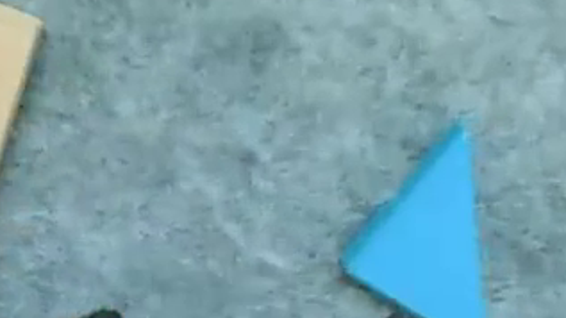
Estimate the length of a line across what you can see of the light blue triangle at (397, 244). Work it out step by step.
Actual size ≈ 2.4 cm
Endpoints: (345, 250), (479, 237)
Size in pixels = sqrt((479 - 345)^2 + (250 - 237)^2) = 135 px
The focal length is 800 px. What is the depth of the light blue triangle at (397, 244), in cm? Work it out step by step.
Depth = focal length * actual size / size in pixels = 800 * 2.4 / 135 = 14.2 cm
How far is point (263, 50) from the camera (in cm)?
14.5
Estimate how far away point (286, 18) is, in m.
0.143
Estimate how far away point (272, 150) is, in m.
0.151
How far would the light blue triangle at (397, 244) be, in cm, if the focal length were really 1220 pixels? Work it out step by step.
Depth = focal length * actual size / size in pixels = 1220 * 2.4 / 135 = 21.7 cm
